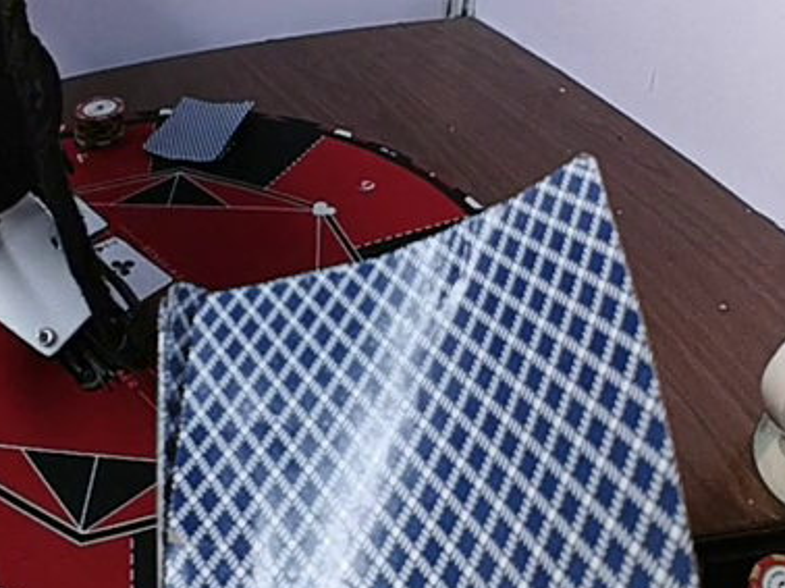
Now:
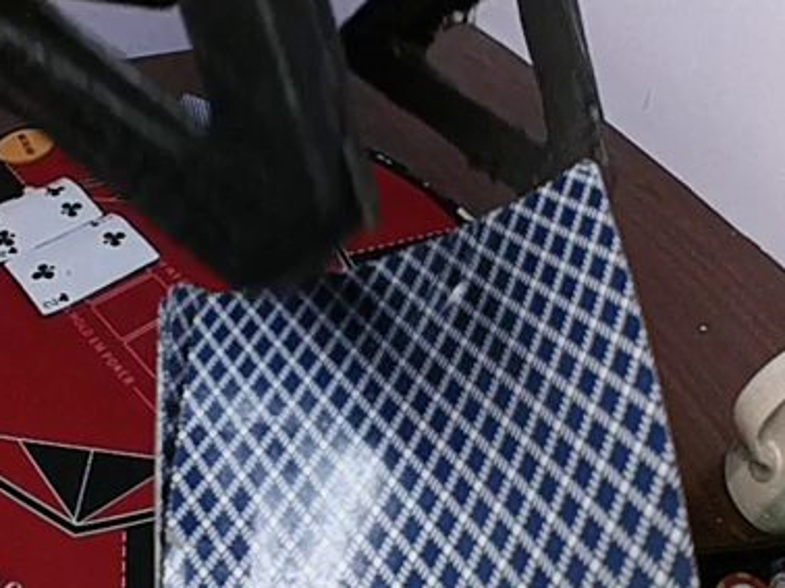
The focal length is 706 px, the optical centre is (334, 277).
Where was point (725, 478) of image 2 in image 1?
[755, 458]
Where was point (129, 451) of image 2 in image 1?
[134, 456]
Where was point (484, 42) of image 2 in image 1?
[485, 33]
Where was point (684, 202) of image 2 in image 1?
[695, 182]
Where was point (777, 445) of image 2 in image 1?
out of view
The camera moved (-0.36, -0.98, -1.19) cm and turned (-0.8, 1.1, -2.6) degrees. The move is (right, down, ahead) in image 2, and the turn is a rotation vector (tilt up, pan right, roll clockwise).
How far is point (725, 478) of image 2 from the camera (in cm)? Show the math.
Same point in image 1: (755, 458)
Lens distortion: too large to triangulate
Depth by eye ≈ 34.2 cm
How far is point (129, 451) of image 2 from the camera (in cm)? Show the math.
Same point in image 1: (134, 456)
Lens distortion: too large to triangulate
Depth by eye ≈ 32.8 cm
